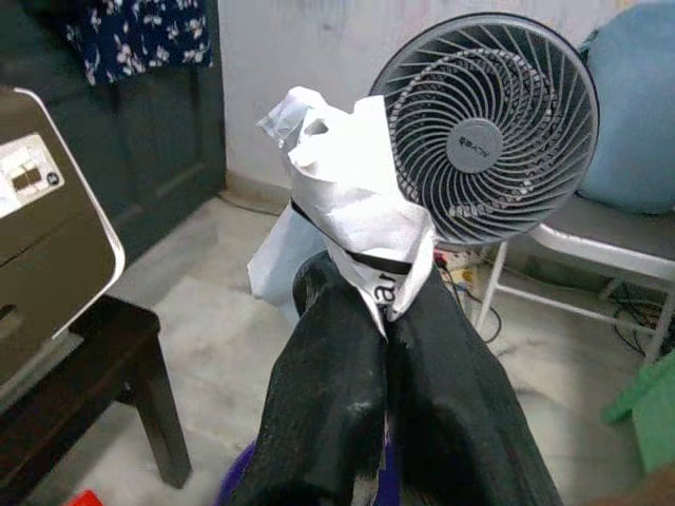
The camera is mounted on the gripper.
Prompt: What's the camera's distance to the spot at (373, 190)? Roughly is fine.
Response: Around 3 in.

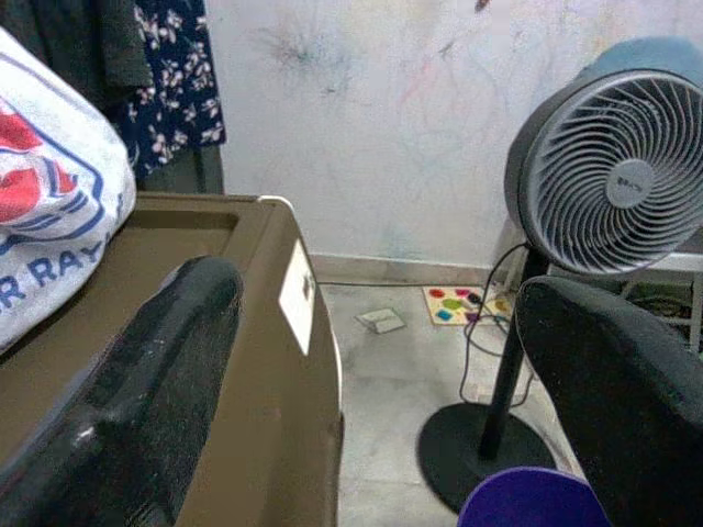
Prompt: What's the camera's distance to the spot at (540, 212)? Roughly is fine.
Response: Around 22 in.

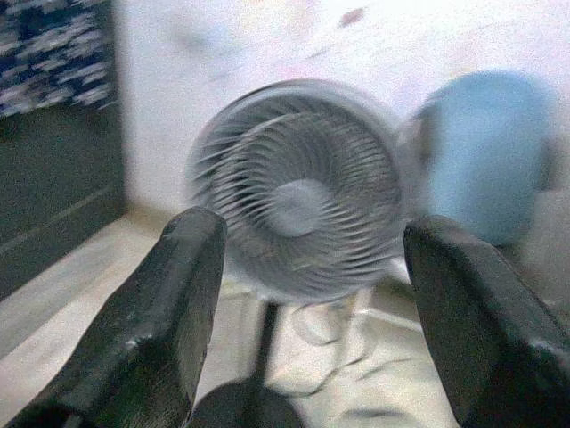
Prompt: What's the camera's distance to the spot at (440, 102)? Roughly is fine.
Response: Around 37 in.

